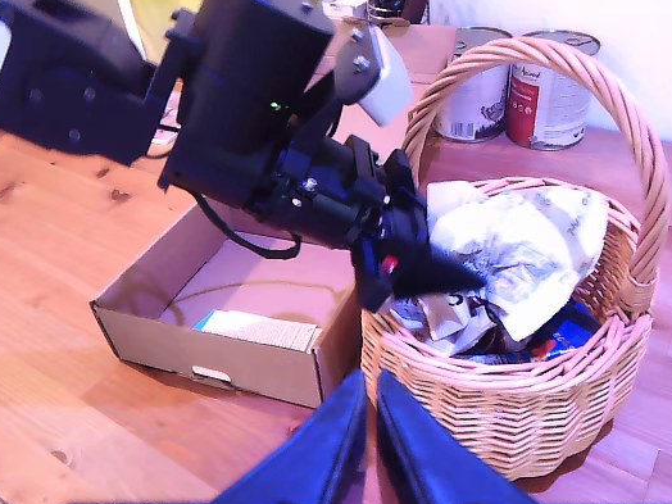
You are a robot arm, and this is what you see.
The scene depth at point (625, 407) is forty-three centimetres.
Of point (508, 414) and point (42, 86), nearest the camera position is point (42, 86).
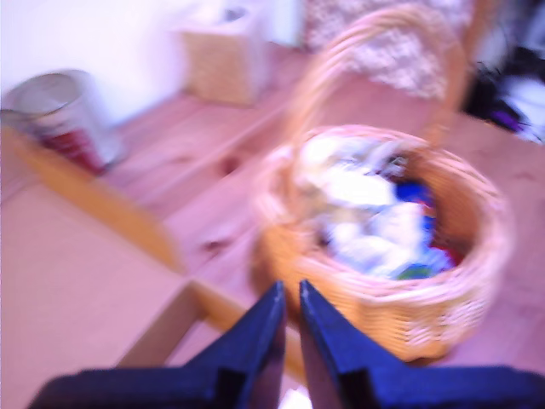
The scene depth at point (294, 290) is thirty-five centimetres.
Of point (524, 191) and point (136, 299), nearest the camera position is point (136, 299).
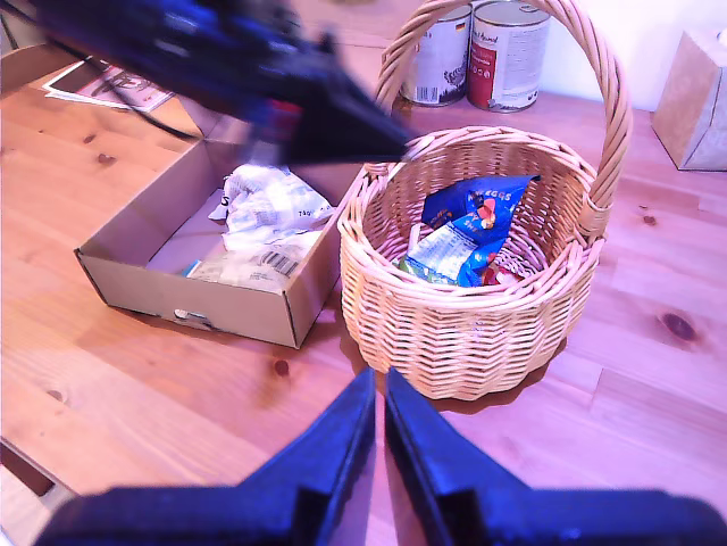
The scene depth at point (319, 173) is fifty-five centimetres.
Of point (482, 399) and point (163, 71), nearest the camera position is point (163, 71).
